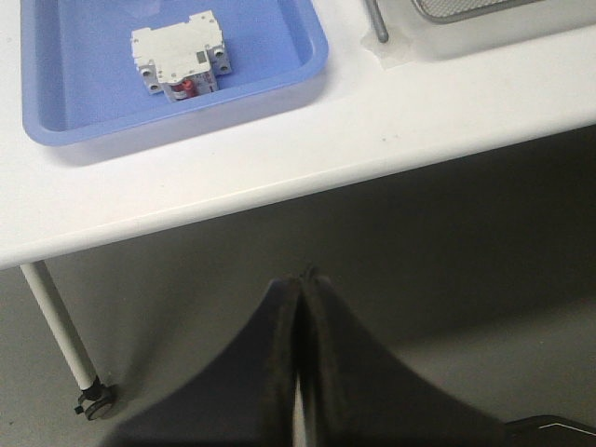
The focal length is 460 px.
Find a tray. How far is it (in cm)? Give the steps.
Pixel: (307, 65)
Endpoints: (22, 73), (318, 73)
Size in the image = 318 − 22 = 296 px
True size ≈ 25.7 cm
Depth = focal length × true size ÷ size in the image = 460 × 25.7 ÷ 296 = 39.9 cm
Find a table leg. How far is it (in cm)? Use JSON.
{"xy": [59, 336], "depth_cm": 92.2}
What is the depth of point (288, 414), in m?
0.078
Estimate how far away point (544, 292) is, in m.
1.037
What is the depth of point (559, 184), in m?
1.123
